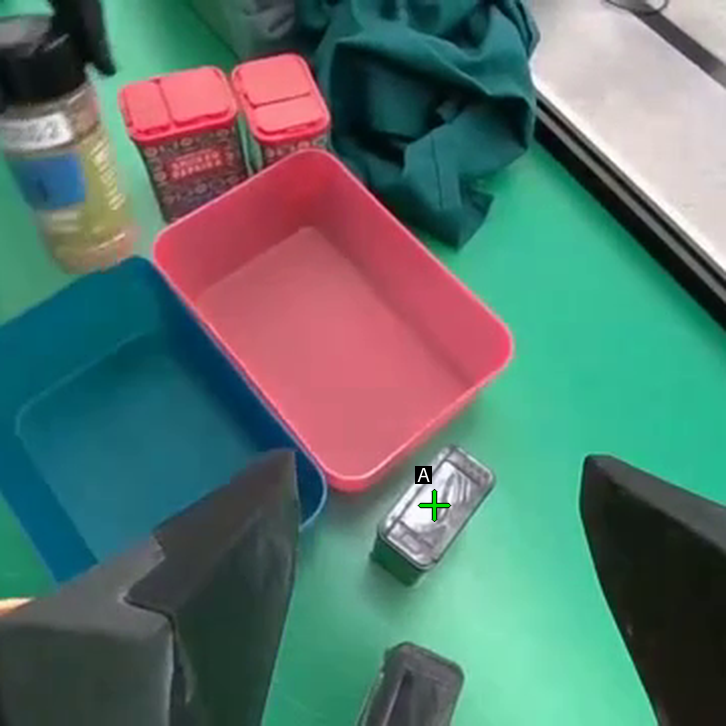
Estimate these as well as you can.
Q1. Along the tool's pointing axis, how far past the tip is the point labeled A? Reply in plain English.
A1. 16.4 cm from the fingertips.

